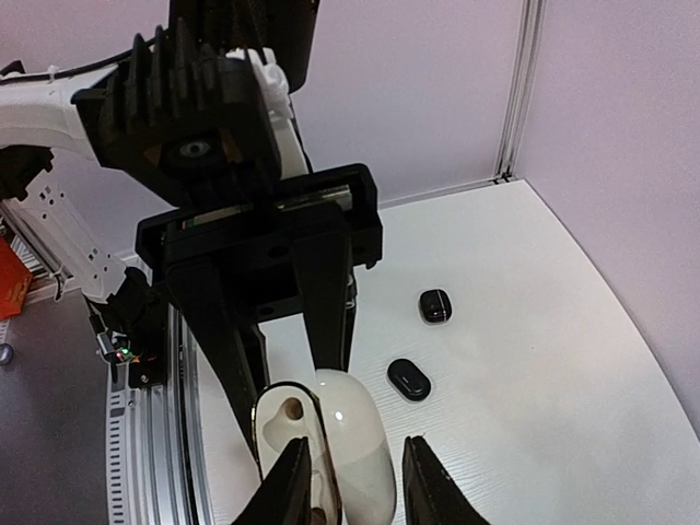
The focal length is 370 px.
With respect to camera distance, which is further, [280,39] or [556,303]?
[556,303]

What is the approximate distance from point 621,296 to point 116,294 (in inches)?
31.14

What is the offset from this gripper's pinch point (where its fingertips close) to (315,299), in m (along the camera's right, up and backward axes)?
(-0.013, 0.040, -0.030)

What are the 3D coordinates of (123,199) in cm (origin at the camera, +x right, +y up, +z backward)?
(-43.4, 11.7, -61.1)

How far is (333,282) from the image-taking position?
125mm

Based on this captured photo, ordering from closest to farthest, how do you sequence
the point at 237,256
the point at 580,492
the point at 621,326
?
the point at 237,256
the point at 580,492
the point at 621,326

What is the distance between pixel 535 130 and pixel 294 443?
2.469ft

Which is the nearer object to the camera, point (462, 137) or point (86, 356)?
point (86, 356)

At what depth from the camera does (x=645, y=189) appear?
42.8 centimetres

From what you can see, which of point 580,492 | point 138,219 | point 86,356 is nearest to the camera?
point 580,492

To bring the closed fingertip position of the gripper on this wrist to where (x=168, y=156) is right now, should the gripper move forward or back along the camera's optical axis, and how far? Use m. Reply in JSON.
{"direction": "back", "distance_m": 0.017}

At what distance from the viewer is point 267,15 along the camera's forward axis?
132 mm

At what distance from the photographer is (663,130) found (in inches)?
14.34

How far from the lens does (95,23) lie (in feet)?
1.205

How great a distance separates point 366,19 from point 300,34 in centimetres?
44.1

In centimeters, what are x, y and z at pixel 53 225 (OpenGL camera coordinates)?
(-33.8, 4.0, -32.7)

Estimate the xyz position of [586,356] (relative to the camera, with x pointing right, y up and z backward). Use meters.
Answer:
(0.359, -0.144, -0.479)

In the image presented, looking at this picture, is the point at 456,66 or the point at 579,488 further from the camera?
the point at 456,66

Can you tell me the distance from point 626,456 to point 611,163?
0.445m

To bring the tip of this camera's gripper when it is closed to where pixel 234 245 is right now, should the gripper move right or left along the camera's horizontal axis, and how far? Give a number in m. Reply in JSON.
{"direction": "left", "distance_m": 0.043}

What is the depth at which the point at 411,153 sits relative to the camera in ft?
2.353

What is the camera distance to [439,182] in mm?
794

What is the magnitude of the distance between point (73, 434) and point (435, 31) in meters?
0.894

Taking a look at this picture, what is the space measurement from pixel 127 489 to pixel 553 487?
57.7 centimetres

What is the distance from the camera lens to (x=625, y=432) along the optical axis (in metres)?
0.394

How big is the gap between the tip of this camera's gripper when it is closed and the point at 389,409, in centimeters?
40.3

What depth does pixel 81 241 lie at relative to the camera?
14.55 inches
